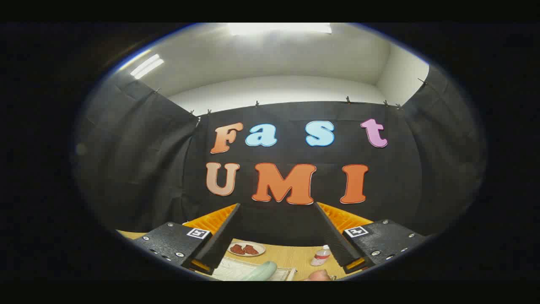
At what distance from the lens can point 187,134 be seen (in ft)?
3.21

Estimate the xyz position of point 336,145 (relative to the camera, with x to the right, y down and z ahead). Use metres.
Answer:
(0.343, -0.076, 0.707)

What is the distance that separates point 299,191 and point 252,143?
42.5 cm

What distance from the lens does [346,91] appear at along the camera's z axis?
43.93 inches

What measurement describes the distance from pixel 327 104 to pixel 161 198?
4.595ft

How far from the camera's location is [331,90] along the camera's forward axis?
3.708ft

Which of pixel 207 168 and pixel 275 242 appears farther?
pixel 207 168

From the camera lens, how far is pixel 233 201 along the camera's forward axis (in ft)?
2.44

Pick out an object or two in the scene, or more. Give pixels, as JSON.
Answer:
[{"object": "wooden table", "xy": [291, 255]}, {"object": "white ribbed rack", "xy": [234, 267]}, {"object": "small pale dish", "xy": [247, 248]}, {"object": "small clear bottle", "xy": [321, 255]}]

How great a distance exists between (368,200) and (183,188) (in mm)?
1210

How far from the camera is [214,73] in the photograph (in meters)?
1.36

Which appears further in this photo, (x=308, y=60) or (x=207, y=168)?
(x=308, y=60)

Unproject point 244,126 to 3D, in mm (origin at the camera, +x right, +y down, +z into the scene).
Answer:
(-198, -241, 900)

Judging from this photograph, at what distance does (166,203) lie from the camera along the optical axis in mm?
745

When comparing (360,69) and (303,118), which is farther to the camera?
(360,69)

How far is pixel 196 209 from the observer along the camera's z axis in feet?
2.64

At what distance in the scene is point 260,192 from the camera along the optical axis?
721 mm

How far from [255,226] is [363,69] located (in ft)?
6.92
